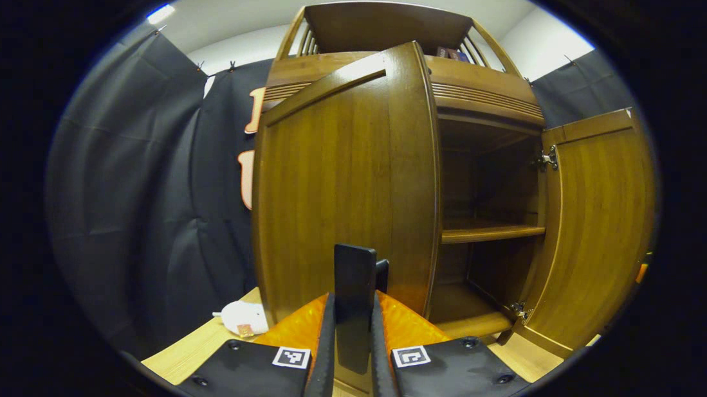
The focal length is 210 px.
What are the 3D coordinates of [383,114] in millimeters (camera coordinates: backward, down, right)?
(-145, -74, 23)

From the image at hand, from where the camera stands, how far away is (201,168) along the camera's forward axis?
72.5 cm

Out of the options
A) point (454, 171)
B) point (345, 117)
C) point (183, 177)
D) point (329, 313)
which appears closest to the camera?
point (329, 313)

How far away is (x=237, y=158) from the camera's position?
74.5 cm

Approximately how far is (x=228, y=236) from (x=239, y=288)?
0.292 meters

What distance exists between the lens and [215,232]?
758 mm

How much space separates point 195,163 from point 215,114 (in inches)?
11.22

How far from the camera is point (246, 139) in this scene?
0.738m

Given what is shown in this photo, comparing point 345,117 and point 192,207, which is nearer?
point 345,117

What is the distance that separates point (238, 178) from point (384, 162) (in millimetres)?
788

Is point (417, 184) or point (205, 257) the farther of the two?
point (205, 257)

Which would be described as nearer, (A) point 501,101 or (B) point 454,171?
(A) point 501,101

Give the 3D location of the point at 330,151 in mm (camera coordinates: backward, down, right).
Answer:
(-171, -45, -19)

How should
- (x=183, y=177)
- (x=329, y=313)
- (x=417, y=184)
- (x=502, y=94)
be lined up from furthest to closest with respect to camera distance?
(x=183, y=177)
(x=502, y=94)
(x=417, y=184)
(x=329, y=313)

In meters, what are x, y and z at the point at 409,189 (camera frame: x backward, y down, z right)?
(-0.130, -0.007, 0.036)

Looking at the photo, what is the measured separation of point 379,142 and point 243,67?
1.128m

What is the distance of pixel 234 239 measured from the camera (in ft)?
2.566

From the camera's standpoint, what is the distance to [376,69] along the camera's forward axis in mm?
141

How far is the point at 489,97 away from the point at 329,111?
231mm

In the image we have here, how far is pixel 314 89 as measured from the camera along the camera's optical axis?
0.178 meters

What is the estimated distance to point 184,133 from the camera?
0.669 meters

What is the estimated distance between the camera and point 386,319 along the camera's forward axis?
0.092 metres

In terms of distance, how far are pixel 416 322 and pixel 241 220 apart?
85.6 cm
